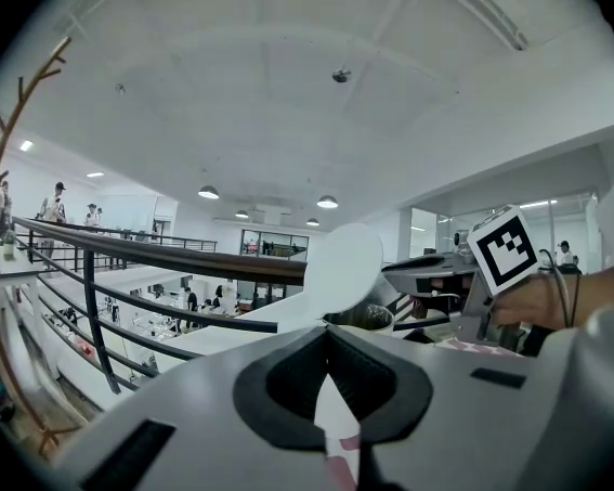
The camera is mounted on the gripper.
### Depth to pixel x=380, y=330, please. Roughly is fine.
about 0.2 meters

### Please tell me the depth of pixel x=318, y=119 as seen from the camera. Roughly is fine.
about 2.7 meters

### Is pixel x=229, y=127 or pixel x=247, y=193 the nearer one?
pixel x=229, y=127

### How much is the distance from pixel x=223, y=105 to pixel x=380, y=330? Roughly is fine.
about 4.0 meters

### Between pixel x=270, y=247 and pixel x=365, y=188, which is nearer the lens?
pixel x=365, y=188

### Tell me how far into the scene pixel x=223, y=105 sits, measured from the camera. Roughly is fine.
about 2.4 meters

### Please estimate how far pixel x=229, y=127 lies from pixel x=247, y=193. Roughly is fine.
about 3.1 meters

